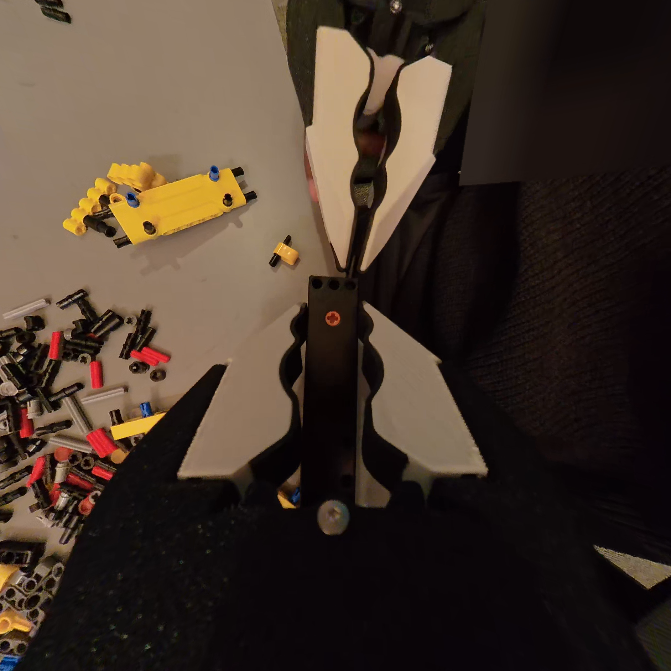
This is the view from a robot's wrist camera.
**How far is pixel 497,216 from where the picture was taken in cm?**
Around 23.0 cm.

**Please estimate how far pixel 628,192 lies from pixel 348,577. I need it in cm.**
Around 23.2 cm.

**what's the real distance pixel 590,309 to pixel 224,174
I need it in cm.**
Around 24.2 cm.

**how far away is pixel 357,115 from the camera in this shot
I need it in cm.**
Around 13.0 cm.

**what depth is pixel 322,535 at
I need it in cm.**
Around 5.0 cm.

